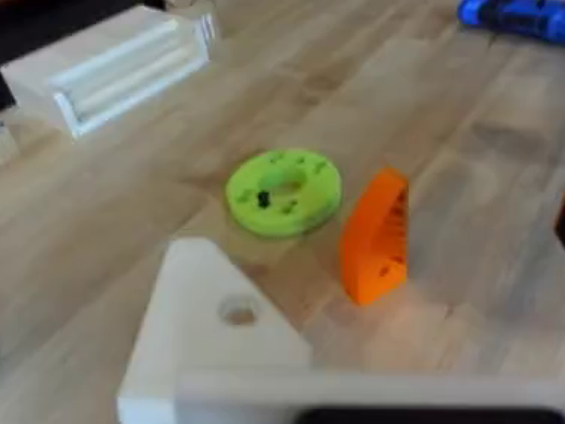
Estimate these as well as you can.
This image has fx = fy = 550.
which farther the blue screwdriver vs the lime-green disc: the blue screwdriver
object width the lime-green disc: 9 cm
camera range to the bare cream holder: 10 cm
